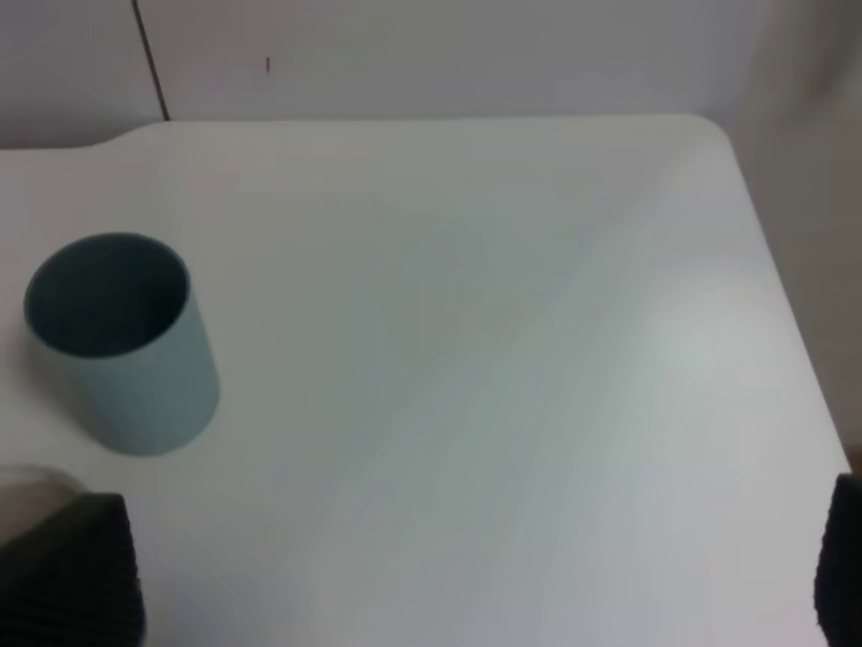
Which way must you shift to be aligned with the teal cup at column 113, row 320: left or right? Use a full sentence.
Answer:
To line up with the teal cup at column 113, row 320, the gripper must shift left.
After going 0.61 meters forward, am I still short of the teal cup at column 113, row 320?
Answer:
no
